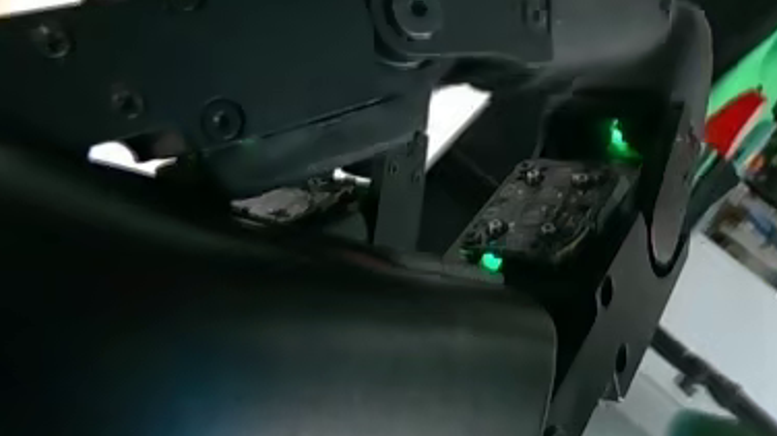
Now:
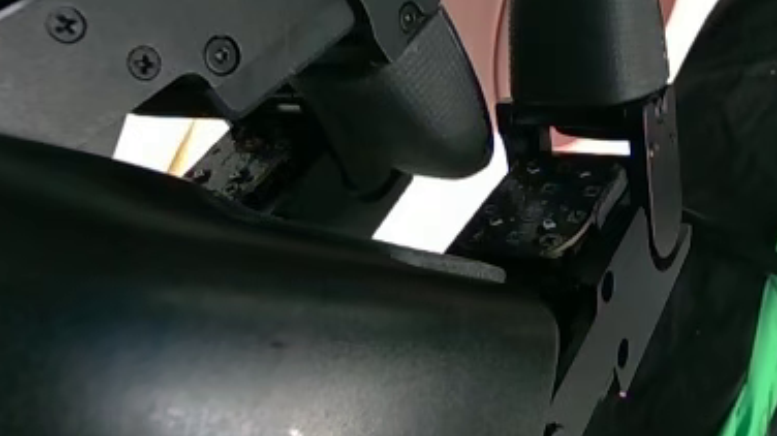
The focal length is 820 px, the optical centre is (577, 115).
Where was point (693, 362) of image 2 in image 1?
hidden
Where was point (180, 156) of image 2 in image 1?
[0, 5]
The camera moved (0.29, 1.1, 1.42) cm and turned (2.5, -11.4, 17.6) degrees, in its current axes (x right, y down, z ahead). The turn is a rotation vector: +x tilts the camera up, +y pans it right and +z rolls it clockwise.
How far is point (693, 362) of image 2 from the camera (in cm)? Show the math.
Same point in image 1: hidden, so can't triangulate
Depth ≈ 89.6 cm
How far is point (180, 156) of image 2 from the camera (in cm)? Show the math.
Same point in image 1: (0, 5)
Lens distortion: too large to triangulate
Depth ≈ 24.4 cm
